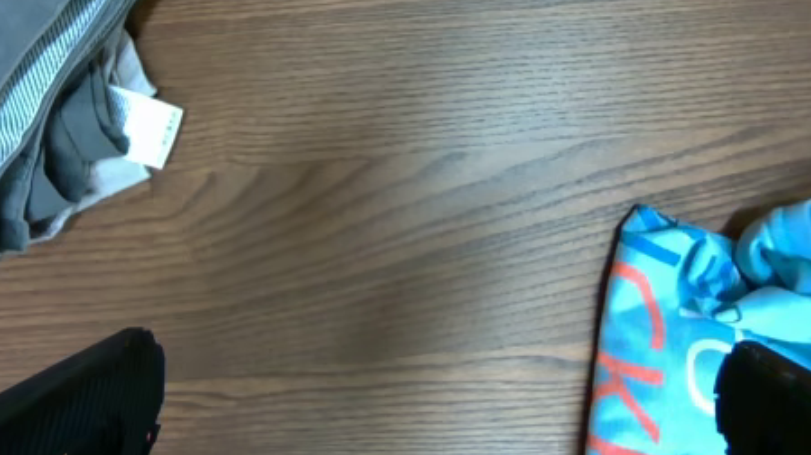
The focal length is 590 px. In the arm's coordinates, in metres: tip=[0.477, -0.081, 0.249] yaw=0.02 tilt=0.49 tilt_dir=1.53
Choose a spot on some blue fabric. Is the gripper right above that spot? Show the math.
Blue fabric: at (777, 287)
Spot straight below the gripper: (427, 226)
Gap right in the picture ≈ 0.184 m
Gap up in the picture ≈ -0.028 m
Picture right, in the arm's axes = (cos(yaw), sin(yaw)) = (cos(0.02), sin(0.02)) = (1.000, 0.020)
Picture up, in the arm's axes = (-sin(yaw), cos(yaw)) = (-0.020, 1.000)
Move = gap right · picture right + gap up · picture up = 0.184 · (1.000, 0.020) + (-0.028) · (-0.020, 1.000) = (0.185, -0.024) m
Goal = tip + move = (0.477, -0.081) + (0.185, -0.024) = (0.662, -0.105) m
Distance to move = √(0.185² + (-0.024)²) = 0.187 m
Lined up (within 0.02 m)? 0.187 ≥ 0.02, so no
